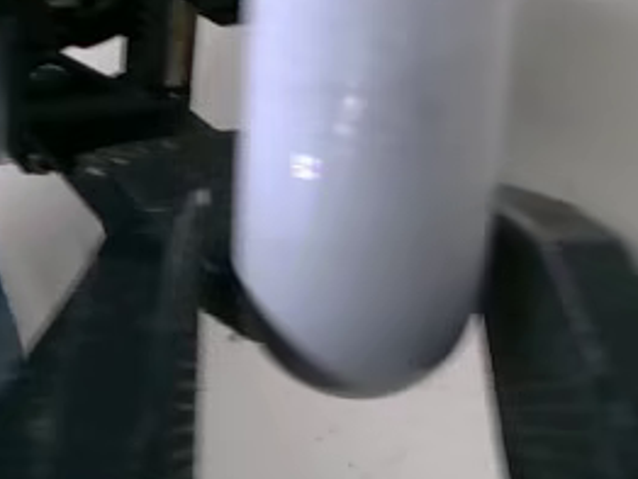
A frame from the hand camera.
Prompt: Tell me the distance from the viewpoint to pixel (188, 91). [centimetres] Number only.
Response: 16.1

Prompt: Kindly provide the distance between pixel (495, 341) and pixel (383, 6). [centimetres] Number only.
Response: 3.2

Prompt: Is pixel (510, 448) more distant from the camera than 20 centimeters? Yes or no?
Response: No

